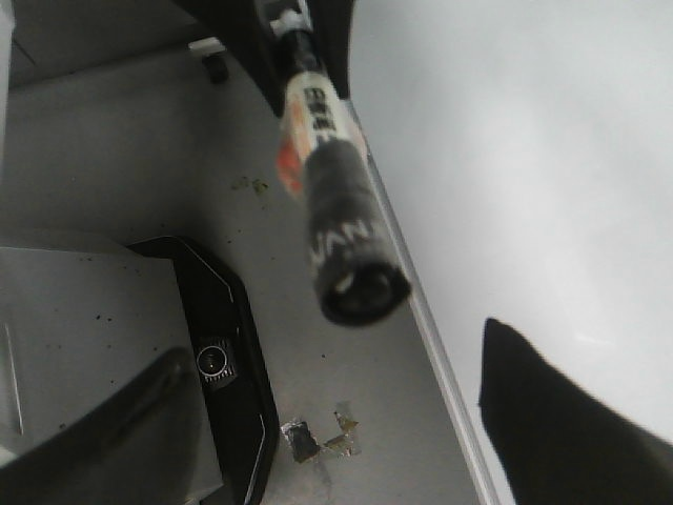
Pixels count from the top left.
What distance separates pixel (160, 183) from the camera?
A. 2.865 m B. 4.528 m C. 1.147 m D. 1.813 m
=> C.
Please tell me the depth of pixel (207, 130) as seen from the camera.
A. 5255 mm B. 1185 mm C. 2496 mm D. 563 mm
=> B.
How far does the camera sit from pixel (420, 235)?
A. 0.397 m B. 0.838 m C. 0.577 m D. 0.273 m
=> A.
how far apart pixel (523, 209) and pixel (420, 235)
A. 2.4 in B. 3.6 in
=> B.
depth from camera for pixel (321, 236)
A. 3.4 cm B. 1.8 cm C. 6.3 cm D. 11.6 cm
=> D.
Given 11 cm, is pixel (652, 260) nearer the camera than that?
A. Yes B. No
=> B.
